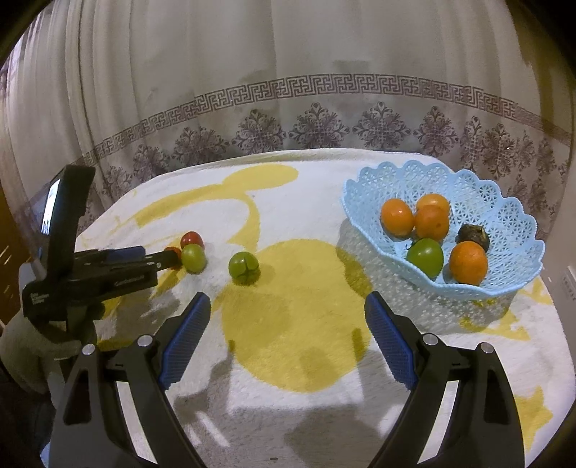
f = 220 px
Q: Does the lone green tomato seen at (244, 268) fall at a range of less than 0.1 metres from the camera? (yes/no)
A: No
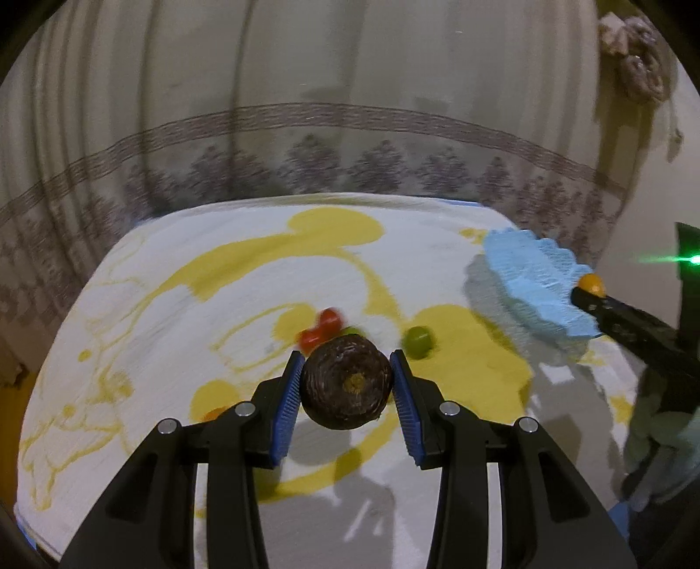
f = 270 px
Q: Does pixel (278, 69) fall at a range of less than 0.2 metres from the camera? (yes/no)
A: No
